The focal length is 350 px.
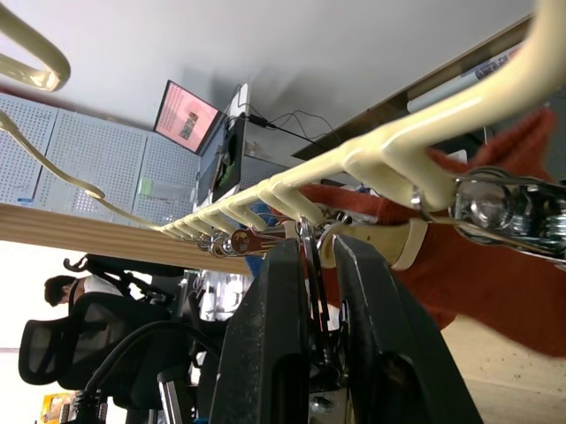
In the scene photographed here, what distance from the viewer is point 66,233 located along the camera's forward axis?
1.488 feet

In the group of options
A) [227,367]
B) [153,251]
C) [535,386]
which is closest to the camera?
[227,367]

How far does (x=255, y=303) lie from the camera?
0.071m

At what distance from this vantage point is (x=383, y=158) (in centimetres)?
7.5

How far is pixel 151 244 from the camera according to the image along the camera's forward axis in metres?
0.511

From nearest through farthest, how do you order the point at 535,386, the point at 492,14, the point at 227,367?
the point at 227,367 → the point at 535,386 → the point at 492,14

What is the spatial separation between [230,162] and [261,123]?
0.550 ft

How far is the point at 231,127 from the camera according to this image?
3.969ft

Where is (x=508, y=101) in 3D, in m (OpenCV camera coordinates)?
(0.049, -0.024, 0.075)

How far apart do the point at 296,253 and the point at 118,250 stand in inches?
18.66

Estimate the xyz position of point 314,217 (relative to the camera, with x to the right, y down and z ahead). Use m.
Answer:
(0.010, 0.002, 0.109)

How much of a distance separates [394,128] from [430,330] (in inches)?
1.60

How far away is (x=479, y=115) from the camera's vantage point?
7.7 centimetres

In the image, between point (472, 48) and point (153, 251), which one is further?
point (472, 48)

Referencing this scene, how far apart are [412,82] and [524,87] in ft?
4.210

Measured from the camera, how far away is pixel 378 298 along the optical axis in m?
0.068

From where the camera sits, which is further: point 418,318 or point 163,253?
point 163,253

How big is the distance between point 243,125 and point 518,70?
107.4cm

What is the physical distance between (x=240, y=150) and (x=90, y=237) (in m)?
0.670

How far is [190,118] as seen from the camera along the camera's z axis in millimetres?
1369

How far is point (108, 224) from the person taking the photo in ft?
1.589

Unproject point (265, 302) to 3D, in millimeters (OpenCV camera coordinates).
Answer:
(-3, 18, 68)

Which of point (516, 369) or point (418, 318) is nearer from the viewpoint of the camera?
point (418, 318)
